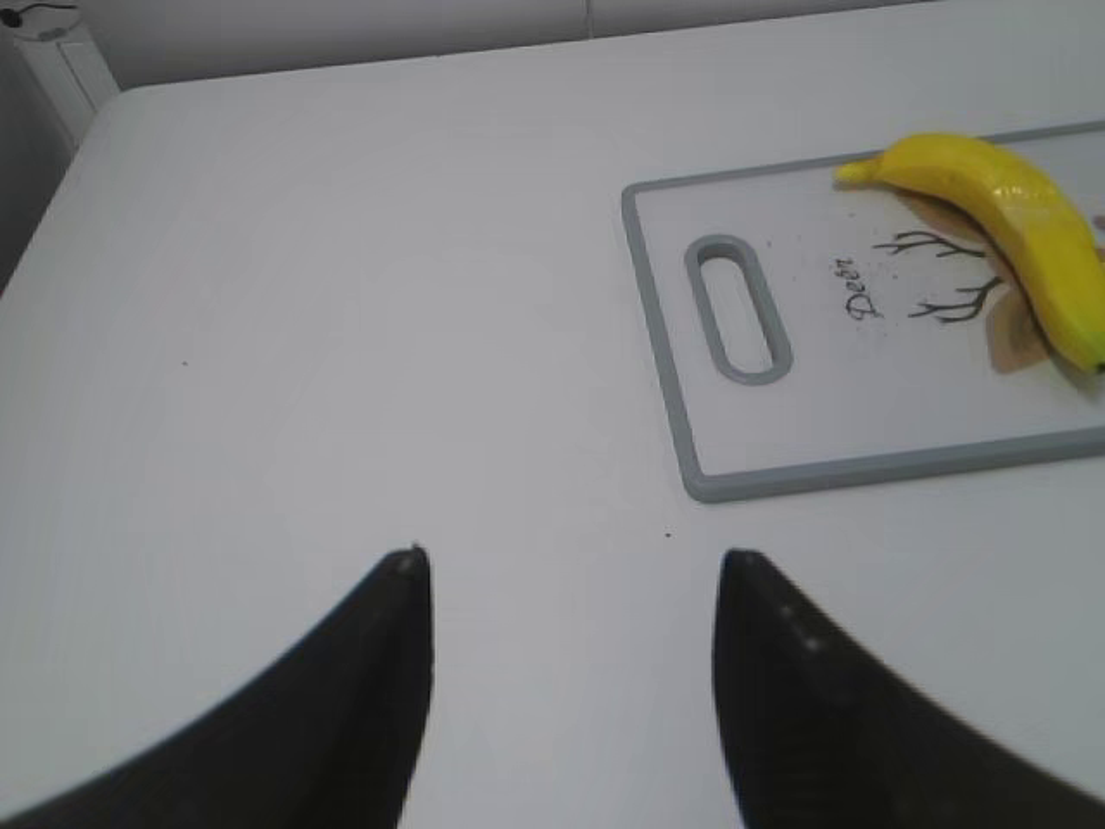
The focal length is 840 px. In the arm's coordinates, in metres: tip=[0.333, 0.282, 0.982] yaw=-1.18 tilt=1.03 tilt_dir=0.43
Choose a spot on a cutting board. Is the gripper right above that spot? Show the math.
Cutting board: pixel (846, 337)
Spot straight below the gripper: below the image
Error right in the image ≈ 0.129 m
Error up in the image ≈ 0.244 m
Image right, in the arm's axes = (cos(yaw), sin(yaw)) = (cos(-1.18), sin(-1.18)) = (0.381, -0.925)
Image up, in the arm's axes = (-sin(yaw), cos(yaw)) = (0.925, 0.381)
Move = error right · image right + error up · image up = 0.129 · (0.381, -0.925) + 0.244 · (0.925, 0.381) = (0.275, -0.026) m
New position = tip + move = (0.333, 0.282) + (0.275, -0.026) = (0.608, 0.256) m
Distance to move = √(0.275² + (-0.026)²) = 0.276 m
Lined up (within 0.02 m)? 0.276 ≥ 0.02, so no
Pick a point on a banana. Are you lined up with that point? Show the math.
Banana: pixel (1010, 197)
Spot straight below the gripper: below the image
Error right in the image ≈ 0.218 m
Error up in the image ≈ 0.309 m
Image right, in the arm's axes = (cos(yaw), sin(yaw)) = (cos(-1.18), sin(-1.18)) = (0.381, -0.925)
Image up, in the arm's axes = (-sin(yaw), cos(yaw)) = (0.925, 0.381)
Move = error right · image right + error up · image up = 0.218 · (0.381, -0.925) + 0.309 · (0.925, 0.381) = (0.369, -0.084) m
New position = tip + move = (0.333, 0.282) + (0.369, -0.084) = (0.702, 0.198) m
Distance to move = √(0.369² + (-0.084)²) = 0.378 m
Lined up (within 0.02 m)? 0.378 ≥ 0.02, so no
